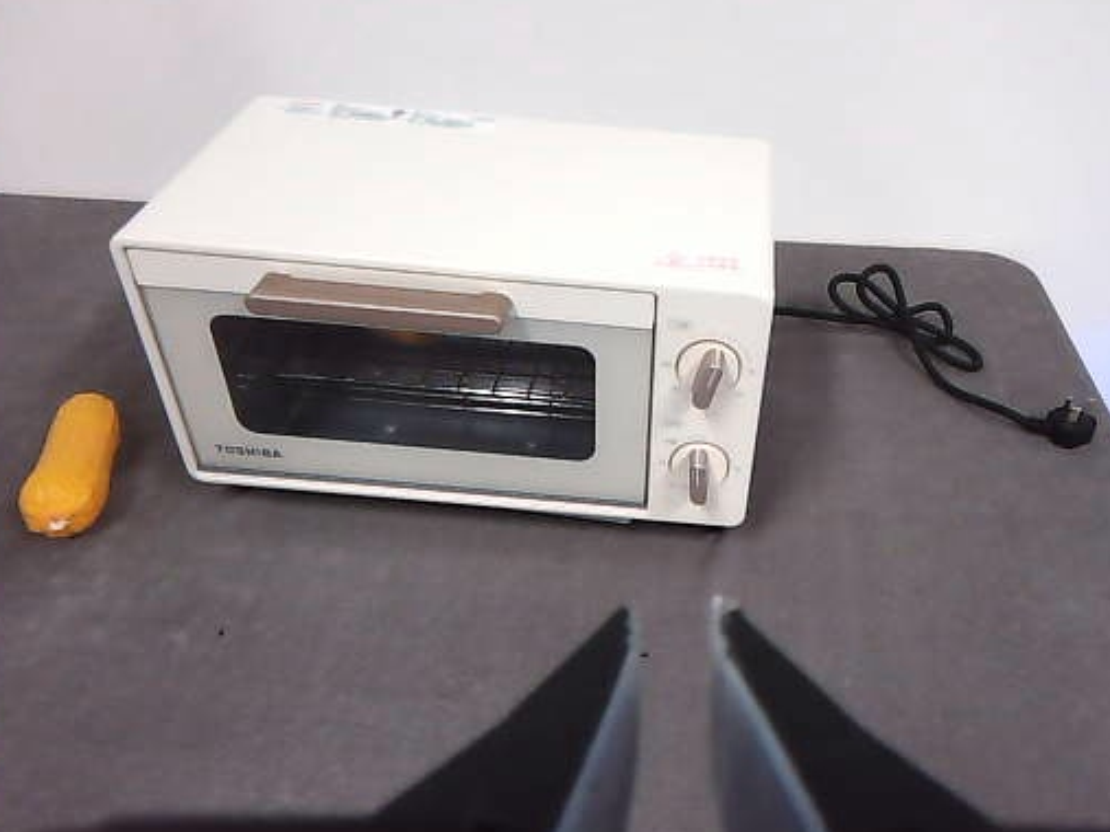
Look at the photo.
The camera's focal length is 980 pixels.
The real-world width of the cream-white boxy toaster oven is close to 35.8cm.
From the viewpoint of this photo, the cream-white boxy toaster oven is 53.0cm away.
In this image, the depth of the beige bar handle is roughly 52.6cm.
